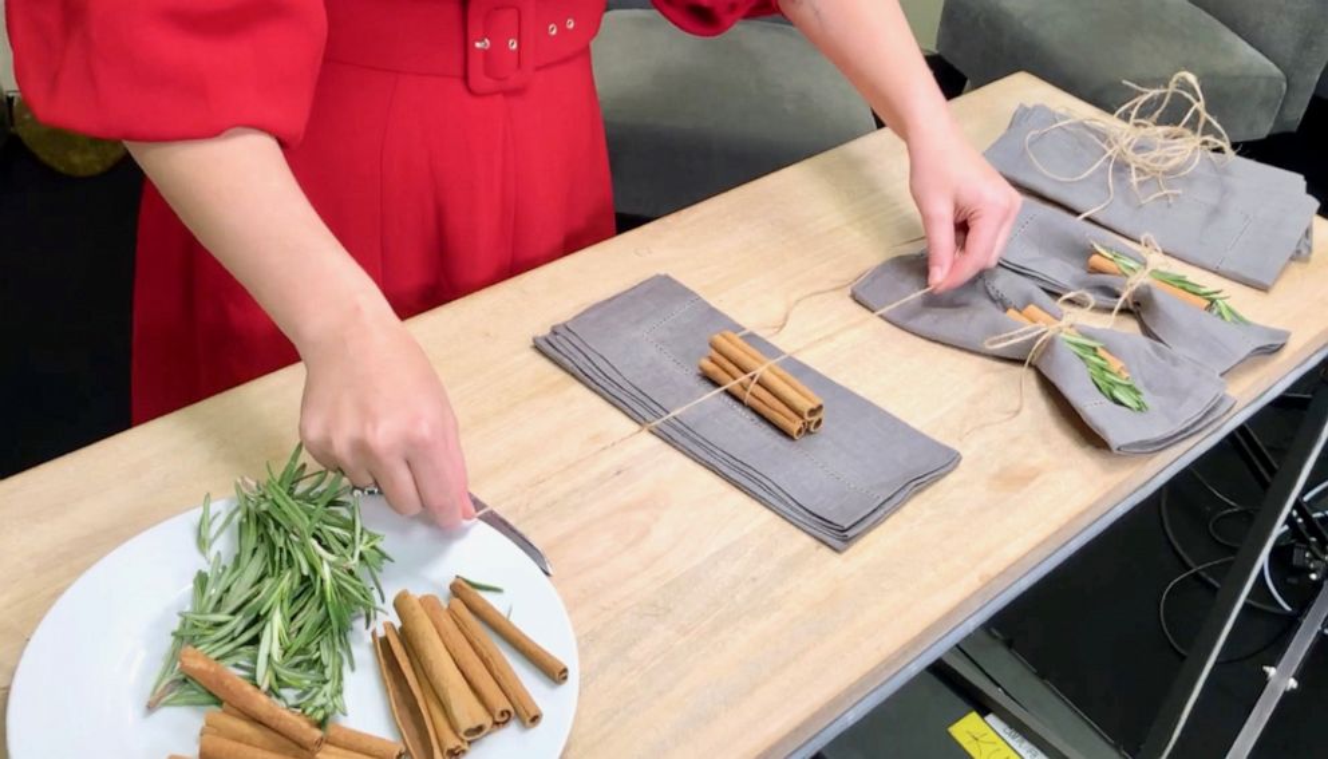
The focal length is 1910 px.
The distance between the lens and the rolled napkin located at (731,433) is 110.7 cm.
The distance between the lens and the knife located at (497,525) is 102.8 cm.
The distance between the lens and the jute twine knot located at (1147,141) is 140.2 cm.
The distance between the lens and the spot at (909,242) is 129.3 cm.
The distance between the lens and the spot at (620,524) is 104.8 cm.
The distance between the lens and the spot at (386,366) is 95.7 cm.
